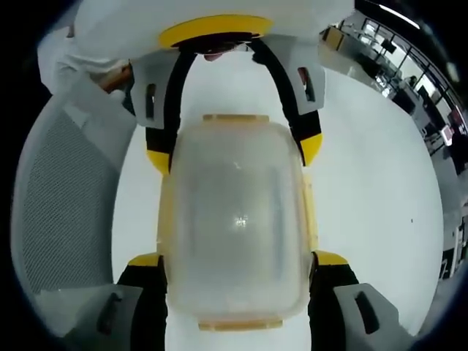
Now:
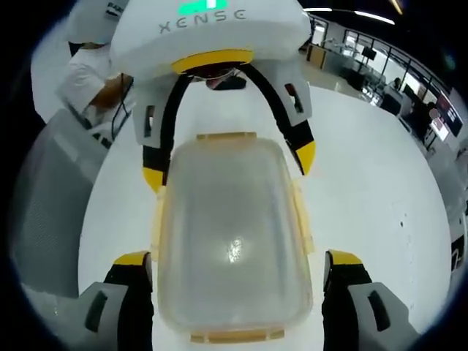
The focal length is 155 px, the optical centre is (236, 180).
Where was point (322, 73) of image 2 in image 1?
[338, 55]
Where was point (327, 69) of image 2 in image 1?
[343, 51]
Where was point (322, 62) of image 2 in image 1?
[338, 44]
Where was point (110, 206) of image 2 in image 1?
[154, 190]
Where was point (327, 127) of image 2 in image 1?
[364, 122]
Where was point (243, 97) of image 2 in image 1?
hidden
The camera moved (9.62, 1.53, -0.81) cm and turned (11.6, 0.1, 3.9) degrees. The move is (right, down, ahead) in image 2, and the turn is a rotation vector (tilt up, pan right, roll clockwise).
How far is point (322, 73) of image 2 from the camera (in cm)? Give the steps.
Match in image 1: (338, 55)
Lens distortion: too large to triangulate
Depth by eye ~ 286.8 cm
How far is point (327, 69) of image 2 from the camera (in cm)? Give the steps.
Match in image 1: (343, 51)
Lens distortion: too large to triangulate
Depth by eye ~ 290.7 cm
